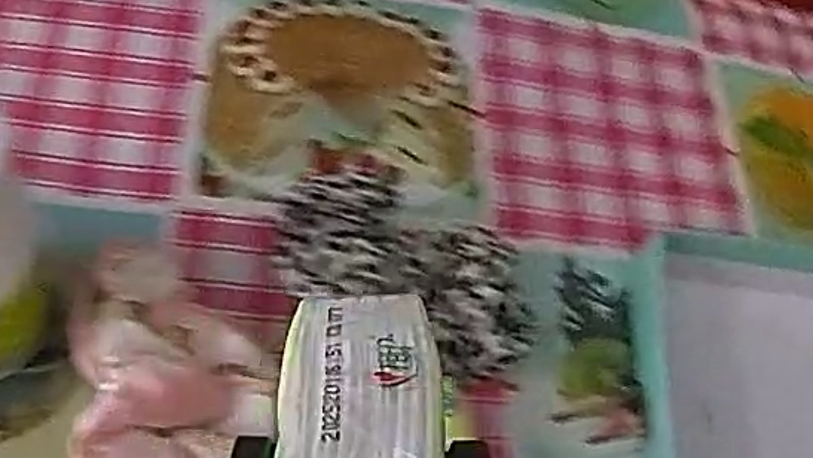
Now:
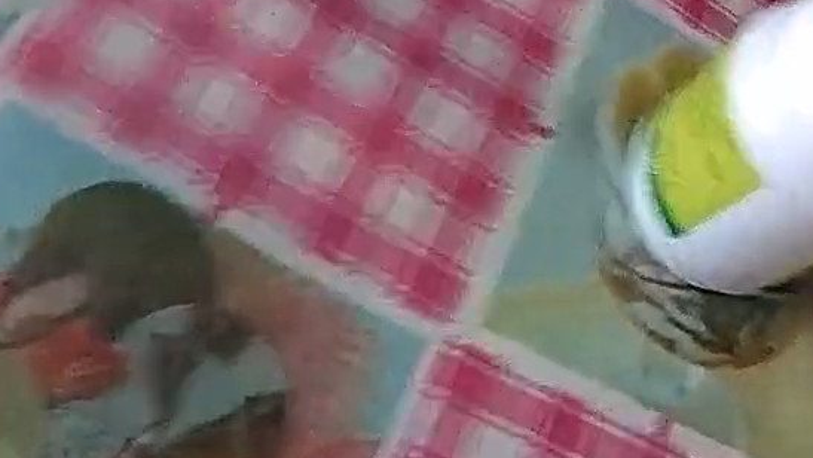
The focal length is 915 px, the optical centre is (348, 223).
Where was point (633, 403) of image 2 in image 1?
out of view
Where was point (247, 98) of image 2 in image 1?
out of view
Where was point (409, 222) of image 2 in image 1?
out of view
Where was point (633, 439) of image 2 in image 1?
out of view
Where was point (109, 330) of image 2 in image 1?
out of view
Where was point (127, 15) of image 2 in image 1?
out of view
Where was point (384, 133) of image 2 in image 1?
out of view
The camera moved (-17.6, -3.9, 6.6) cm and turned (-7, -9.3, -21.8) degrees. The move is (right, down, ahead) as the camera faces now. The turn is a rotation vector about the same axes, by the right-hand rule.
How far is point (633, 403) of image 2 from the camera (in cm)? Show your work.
Match in image 1: out of view, so can't triangulate
Depth by eye: about 21.3 cm
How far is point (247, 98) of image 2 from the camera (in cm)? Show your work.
Match in image 1: out of view, so can't triangulate
Depth by eye: about 21.3 cm
